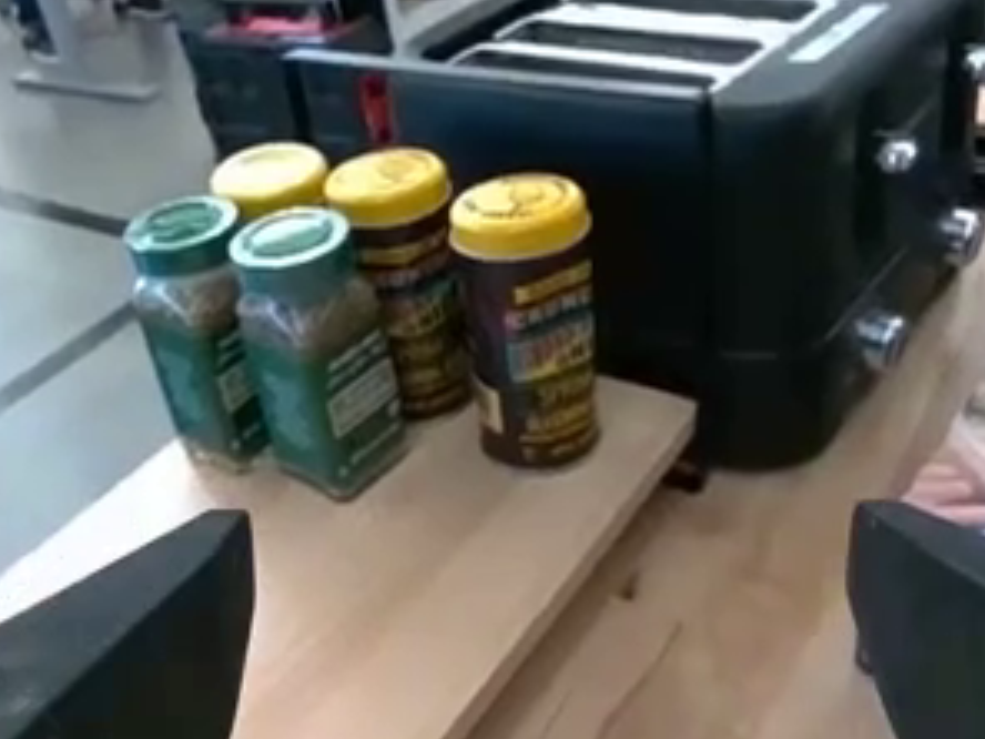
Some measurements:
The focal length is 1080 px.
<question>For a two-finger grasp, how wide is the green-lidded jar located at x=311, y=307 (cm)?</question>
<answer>5 centimetres</answer>
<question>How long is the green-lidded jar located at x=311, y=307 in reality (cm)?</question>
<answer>12 centimetres</answer>
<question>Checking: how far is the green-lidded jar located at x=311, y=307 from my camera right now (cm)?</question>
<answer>39 centimetres</answer>
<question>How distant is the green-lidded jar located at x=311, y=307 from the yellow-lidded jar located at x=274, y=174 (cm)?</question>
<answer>8 centimetres</answer>
